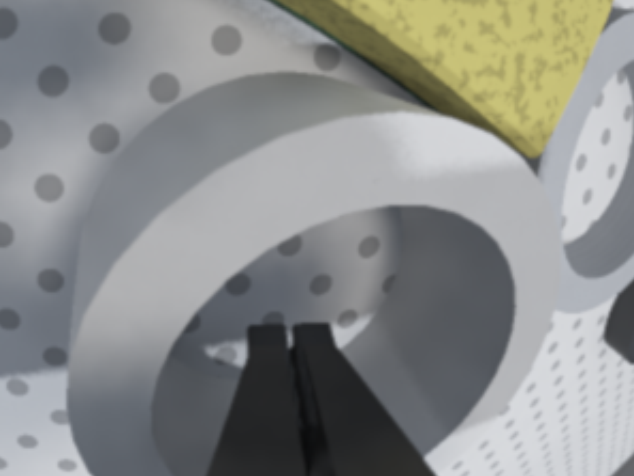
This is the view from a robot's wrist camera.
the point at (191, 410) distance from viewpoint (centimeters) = 11
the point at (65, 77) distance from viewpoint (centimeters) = 9
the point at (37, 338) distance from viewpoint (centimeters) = 11
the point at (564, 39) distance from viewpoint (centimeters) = 9
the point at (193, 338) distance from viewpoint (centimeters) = 12
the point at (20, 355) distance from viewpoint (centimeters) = 11
